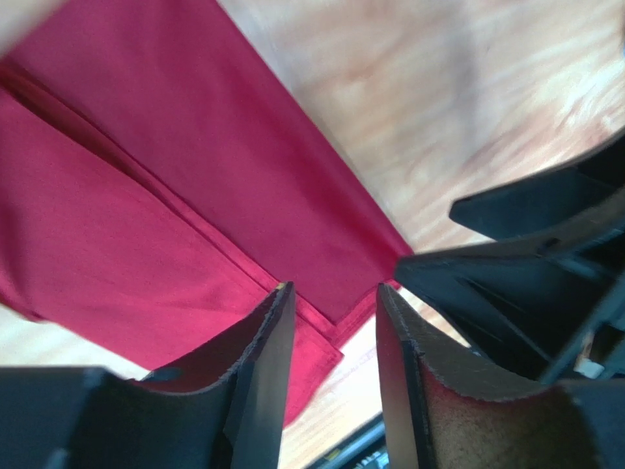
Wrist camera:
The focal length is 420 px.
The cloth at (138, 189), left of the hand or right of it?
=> left
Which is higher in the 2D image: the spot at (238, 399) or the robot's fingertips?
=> the robot's fingertips
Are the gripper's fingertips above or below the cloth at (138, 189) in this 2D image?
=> below
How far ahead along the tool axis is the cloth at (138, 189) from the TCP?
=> 0.064 m
